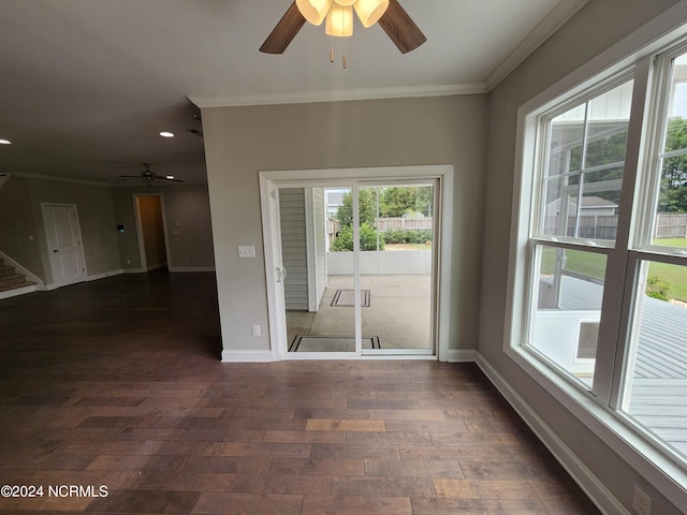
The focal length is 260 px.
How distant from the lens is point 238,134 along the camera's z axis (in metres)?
2.57

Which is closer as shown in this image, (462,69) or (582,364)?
(582,364)

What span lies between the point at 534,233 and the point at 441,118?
4.38 ft

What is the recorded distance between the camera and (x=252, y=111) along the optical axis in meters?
2.54

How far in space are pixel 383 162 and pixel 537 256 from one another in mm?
1526

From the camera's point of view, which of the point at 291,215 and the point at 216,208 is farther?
the point at 291,215

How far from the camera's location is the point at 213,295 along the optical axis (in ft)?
18.1

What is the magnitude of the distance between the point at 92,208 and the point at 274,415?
8480 mm

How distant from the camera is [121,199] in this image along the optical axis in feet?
25.2

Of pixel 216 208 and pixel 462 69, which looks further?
pixel 216 208

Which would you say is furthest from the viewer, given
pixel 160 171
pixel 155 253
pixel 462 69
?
pixel 155 253

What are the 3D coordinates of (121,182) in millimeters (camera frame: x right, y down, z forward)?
(-6287, -2116, 7426)

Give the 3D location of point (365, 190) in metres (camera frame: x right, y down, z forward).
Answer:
(0.24, -0.74, 2.87)

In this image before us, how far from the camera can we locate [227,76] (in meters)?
2.15

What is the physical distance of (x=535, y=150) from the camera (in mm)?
1920

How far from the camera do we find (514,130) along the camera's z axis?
2059 millimetres

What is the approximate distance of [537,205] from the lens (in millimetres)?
1960

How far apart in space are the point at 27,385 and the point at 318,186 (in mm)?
3407

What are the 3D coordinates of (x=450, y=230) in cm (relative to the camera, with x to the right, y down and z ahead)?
(106, -27, 260)

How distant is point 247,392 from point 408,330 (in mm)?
2112

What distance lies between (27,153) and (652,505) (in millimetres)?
7803

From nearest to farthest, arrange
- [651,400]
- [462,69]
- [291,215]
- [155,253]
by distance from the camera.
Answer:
1. [651,400]
2. [462,69]
3. [291,215]
4. [155,253]

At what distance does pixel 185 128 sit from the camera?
11.0 ft
